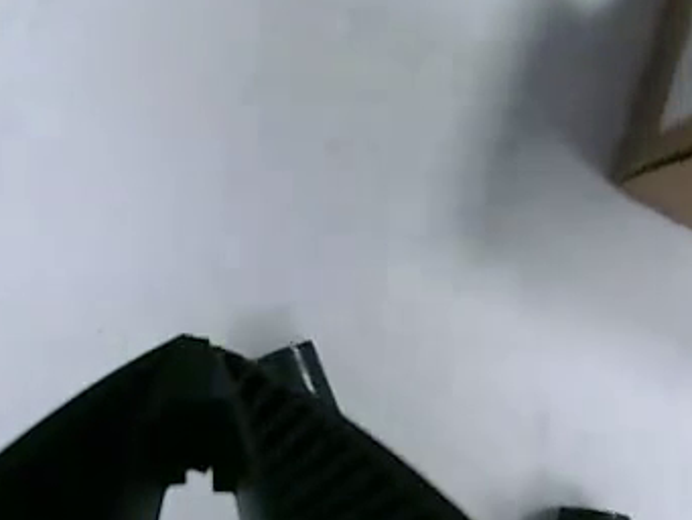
Guess how far the spot at pixel (341, 112) is from the lens. Answer in a sentence. The camera sees the spot at pixel (341, 112) at a depth of 258 millimetres.
Tell me how far into the scene the spot at pixel (1, 200) sits, measured from the camera. Answer in a sentence. The spot at pixel (1, 200) sits 228 millimetres from the camera.
Guess how far the spot at pixel (96, 206) is from the lens. Answer in a sentence. The spot at pixel (96, 206) is at a depth of 235 millimetres.
